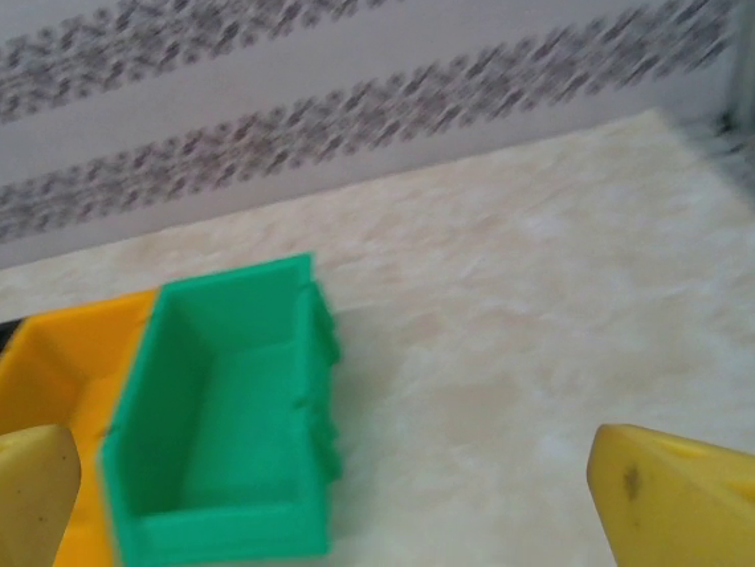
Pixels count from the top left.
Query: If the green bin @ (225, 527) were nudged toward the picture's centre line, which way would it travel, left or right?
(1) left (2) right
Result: 2
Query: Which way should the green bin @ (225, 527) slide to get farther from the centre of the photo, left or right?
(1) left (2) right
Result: 1
